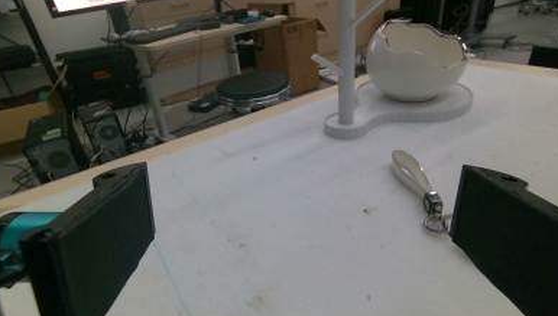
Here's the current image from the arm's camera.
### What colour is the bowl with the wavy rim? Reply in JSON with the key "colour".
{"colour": "white"}

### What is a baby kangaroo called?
A joey.

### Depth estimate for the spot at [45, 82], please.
250.8 centimeters

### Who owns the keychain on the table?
Can't tell from the photo.

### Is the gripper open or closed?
The gripper is open.

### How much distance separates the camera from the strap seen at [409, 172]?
31.1 centimeters

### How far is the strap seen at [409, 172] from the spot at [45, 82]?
306.9 centimeters

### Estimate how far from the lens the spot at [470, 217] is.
8.8 centimeters

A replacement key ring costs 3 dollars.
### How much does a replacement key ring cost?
A replacement key ring costs 3 dollars.

